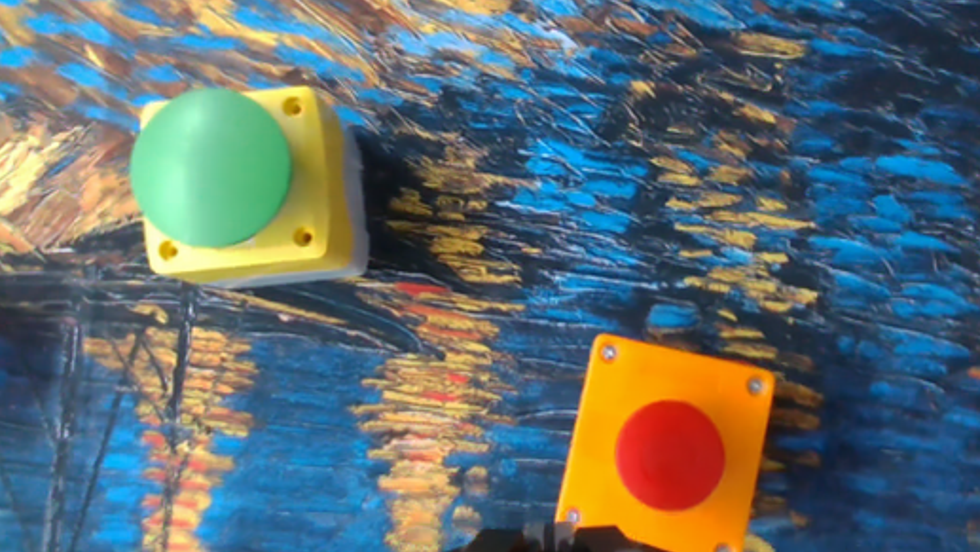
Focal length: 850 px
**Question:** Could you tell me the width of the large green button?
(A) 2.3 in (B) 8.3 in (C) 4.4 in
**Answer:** A

